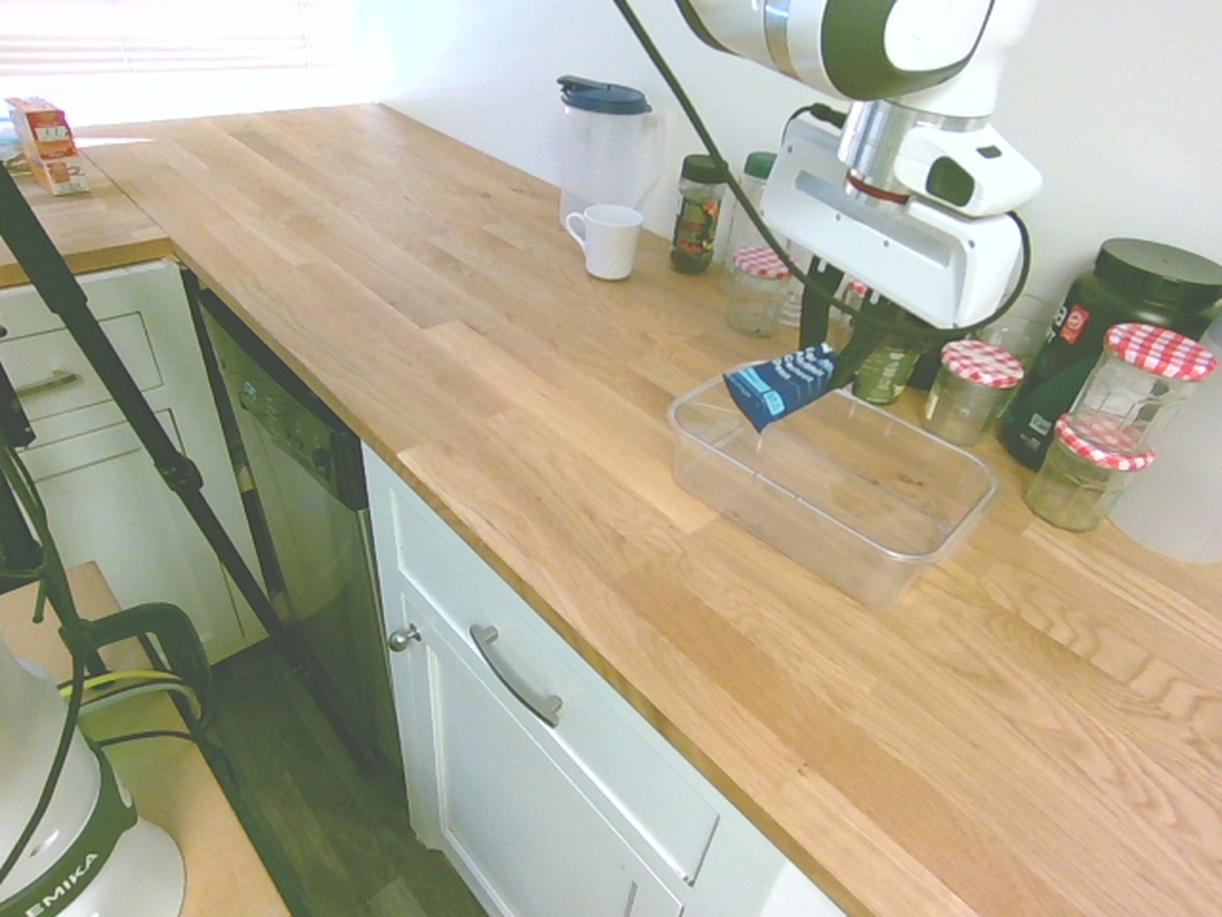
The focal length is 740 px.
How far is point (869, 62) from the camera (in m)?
0.383
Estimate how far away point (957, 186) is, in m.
0.447
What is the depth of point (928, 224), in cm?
48.4
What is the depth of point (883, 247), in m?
0.517
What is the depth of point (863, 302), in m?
0.552
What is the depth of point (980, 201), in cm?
43.9
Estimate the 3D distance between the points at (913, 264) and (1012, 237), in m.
0.060
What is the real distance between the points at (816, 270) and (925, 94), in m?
0.156
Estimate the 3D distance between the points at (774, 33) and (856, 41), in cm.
5.2
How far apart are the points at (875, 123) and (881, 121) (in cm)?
0.4
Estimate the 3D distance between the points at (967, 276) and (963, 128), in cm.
8.8
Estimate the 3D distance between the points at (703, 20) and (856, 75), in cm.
12.4
